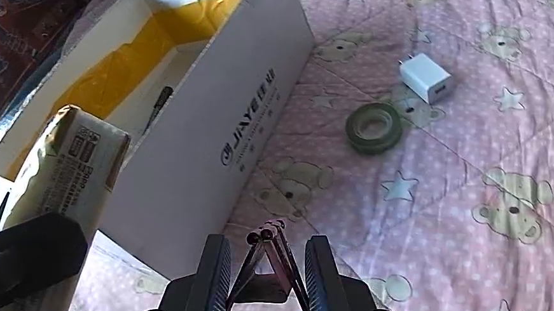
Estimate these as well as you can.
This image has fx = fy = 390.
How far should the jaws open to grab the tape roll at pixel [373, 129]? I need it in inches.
Somewhere near 1.9 in.
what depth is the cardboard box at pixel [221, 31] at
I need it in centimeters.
28.6 cm.
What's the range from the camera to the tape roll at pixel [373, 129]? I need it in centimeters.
It's about 32.6 cm away.
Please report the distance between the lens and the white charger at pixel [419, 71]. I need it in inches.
Somewhere near 12.6 in.
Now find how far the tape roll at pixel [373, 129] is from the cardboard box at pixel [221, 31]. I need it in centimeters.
Around 15.0 cm.
